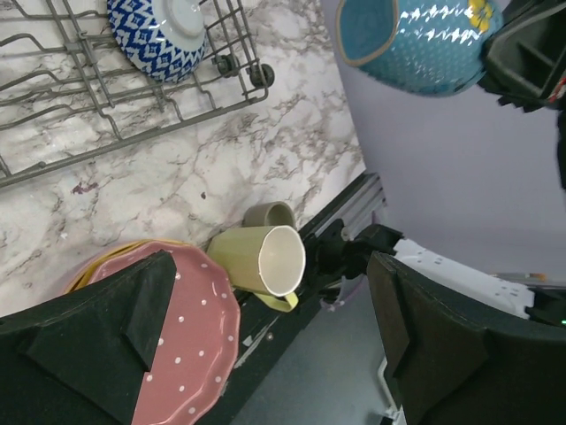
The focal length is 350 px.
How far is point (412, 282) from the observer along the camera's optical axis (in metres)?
0.104

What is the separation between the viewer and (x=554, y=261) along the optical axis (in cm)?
70.8

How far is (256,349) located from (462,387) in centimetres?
48.2

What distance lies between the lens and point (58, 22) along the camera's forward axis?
333 mm

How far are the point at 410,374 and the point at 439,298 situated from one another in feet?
0.087

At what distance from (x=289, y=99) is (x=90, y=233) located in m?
0.400

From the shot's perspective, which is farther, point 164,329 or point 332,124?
point 332,124

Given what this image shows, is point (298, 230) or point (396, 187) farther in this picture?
point (396, 187)

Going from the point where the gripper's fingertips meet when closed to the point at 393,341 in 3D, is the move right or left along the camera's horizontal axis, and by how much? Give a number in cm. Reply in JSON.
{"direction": "right", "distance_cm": 4.3}

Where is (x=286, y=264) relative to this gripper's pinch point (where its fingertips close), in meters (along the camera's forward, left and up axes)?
(0.288, -0.008, -0.041)

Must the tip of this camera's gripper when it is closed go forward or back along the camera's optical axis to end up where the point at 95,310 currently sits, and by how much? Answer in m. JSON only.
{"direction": "back", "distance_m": 0.063}

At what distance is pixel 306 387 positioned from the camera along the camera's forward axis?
0.603m

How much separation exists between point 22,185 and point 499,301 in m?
0.560

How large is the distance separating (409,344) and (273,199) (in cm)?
47.4

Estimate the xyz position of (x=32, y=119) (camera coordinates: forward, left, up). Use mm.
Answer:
(316, 234, 89)

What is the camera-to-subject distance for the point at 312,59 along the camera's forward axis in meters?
0.671

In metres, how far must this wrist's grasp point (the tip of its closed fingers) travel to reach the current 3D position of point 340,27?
0.169

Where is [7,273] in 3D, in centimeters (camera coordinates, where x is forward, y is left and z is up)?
(29.7, 24.2, -4.9)

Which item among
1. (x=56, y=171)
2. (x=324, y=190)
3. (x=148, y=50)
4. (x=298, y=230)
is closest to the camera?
(x=56, y=171)

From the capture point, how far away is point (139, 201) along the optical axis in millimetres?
392

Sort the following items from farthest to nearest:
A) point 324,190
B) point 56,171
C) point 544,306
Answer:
point 324,190 > point 544,306 > point 56,171

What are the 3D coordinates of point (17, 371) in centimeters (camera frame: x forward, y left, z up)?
(6.2, 4.8, -2.8)

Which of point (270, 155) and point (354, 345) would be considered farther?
point (354, 345)

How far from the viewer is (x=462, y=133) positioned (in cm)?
69.7

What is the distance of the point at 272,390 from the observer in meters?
0.541

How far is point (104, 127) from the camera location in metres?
0.366

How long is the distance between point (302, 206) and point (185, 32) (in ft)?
1.116
